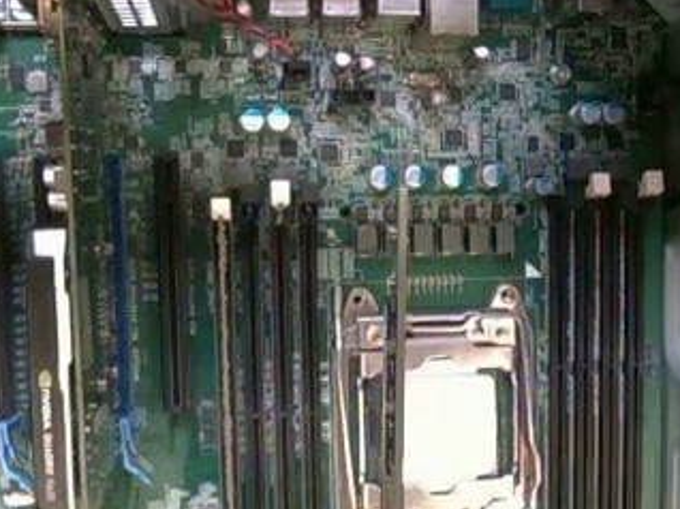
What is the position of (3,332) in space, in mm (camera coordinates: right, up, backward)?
(-117, -27, -288)

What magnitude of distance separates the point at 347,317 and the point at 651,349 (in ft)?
0.395

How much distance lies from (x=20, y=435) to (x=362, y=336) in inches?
4.99

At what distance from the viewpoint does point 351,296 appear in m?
0.310

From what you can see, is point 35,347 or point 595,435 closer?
point 35,347

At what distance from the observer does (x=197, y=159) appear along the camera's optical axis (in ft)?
0.990

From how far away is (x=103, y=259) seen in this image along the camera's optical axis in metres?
0.266

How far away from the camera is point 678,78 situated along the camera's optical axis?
308mm

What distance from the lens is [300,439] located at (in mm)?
306

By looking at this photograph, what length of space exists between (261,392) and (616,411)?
13.8 centimetres

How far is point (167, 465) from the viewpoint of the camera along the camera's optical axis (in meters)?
0.303

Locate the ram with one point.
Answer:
(403, 351)

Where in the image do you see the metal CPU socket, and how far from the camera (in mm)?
[452,426], 310 mm

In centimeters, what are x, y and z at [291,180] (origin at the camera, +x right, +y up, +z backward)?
(-1.7, 2.6, -30.6)

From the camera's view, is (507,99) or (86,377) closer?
(86,377)

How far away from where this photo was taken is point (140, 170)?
0.299 metres

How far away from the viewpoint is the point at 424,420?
308 mm

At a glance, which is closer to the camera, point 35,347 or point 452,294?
point 35,347

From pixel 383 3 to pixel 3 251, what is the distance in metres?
0.154
